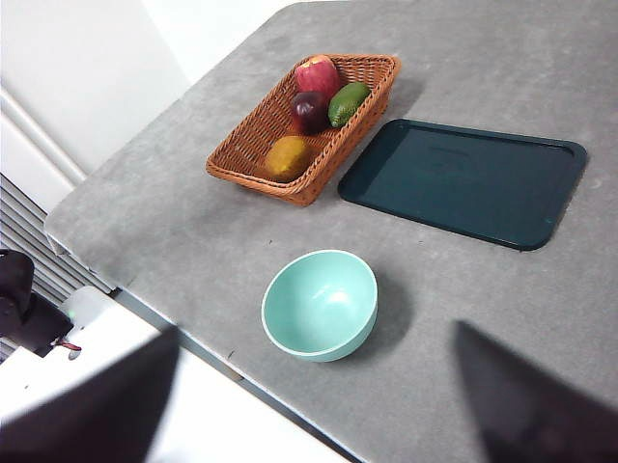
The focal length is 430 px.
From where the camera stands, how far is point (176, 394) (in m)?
0.479

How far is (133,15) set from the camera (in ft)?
4.416

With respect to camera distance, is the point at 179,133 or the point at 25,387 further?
the point at 179,133

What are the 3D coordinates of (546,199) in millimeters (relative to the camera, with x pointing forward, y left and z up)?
(478, -250, 34)

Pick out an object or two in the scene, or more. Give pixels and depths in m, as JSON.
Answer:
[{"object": "desk", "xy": [174, 194], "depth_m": 0.722}, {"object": "yellowish fruit", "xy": [287, 156], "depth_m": 0.601}, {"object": "bowl", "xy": [321, 304], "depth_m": 0.480}]

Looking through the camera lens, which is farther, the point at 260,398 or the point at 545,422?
the point at 260,398

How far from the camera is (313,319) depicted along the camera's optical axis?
47.1 cm

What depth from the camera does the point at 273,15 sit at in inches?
42.52

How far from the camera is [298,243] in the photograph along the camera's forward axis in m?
0.563

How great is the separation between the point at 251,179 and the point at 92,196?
0.398 m

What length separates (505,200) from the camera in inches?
19.48

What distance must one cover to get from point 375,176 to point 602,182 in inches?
10.19

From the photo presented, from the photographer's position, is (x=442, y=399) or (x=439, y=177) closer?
(x=442, y=399)

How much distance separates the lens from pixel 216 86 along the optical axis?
93.1cm

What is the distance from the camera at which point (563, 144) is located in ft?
1.688

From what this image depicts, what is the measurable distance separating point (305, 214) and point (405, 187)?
13.7 cm

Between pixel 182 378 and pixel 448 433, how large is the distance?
29.0 cm

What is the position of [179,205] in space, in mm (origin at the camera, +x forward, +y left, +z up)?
(698, 221, 39)
